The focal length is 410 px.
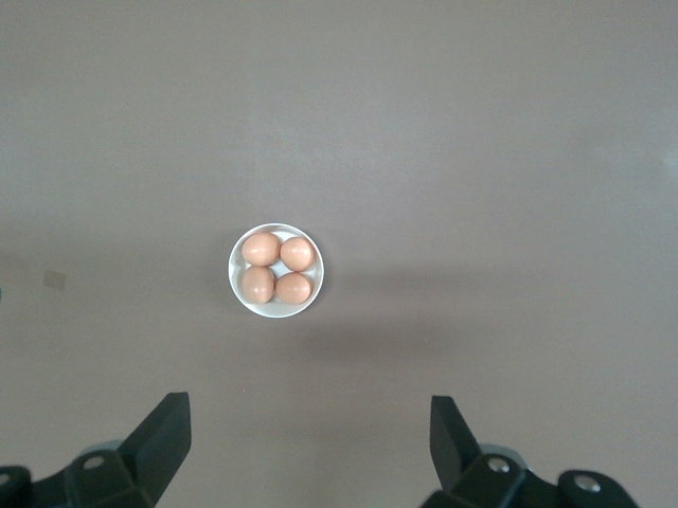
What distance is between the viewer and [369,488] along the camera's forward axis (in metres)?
0.597

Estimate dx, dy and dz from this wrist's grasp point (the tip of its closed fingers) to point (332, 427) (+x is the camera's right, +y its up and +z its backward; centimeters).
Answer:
(-0.3, -18.6, -42.2)

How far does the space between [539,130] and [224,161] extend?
0.417 m

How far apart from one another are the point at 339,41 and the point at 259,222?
0.256 metres

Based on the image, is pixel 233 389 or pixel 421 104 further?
pixel 233 389

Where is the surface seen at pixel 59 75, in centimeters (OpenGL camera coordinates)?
(-36.8, 23.5, -53.0)

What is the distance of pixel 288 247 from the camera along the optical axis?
0.511 m

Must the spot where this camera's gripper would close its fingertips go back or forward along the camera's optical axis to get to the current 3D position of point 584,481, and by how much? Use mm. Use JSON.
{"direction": "back", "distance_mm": 68}

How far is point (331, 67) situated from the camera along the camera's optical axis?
527mm

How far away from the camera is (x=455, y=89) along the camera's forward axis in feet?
1.735

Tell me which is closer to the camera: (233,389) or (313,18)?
(313,18)

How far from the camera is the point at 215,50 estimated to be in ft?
1.723

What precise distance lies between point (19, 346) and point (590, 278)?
0.803 metres

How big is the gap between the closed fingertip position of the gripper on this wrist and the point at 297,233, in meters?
0.375

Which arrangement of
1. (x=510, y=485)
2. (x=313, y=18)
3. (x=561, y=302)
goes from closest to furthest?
(x=510, y=485) → (x=313, y=18) → (x=561, y=302)

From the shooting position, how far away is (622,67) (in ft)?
1.720

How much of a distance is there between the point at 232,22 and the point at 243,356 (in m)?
0.443

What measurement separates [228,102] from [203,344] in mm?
330

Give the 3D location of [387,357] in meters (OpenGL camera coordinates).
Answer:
(0.064, -0.142, -0.572)

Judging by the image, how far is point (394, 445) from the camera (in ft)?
1.931

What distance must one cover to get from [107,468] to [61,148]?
0.572 m

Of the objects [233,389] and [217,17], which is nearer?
[217,17]

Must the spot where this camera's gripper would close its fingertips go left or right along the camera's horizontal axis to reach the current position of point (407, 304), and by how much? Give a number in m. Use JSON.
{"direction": "right", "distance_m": 0.101}

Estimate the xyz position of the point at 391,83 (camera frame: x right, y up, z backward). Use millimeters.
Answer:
(64, 224, -529)

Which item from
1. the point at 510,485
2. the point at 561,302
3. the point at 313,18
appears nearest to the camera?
the point at 510,485

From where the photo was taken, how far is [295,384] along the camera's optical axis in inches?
22.77

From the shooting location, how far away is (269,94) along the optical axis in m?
0.531
